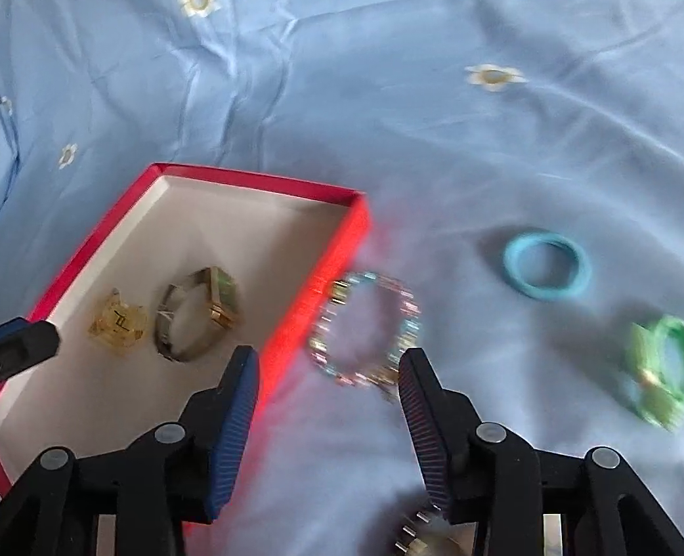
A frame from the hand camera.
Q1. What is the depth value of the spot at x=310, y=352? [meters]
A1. 0.206 m

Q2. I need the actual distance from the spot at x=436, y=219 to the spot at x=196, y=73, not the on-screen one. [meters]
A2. 0.348 m

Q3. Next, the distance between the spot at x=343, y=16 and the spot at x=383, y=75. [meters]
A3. 0.095 m

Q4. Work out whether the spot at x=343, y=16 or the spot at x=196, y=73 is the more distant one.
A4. the spot at x=196, y=73

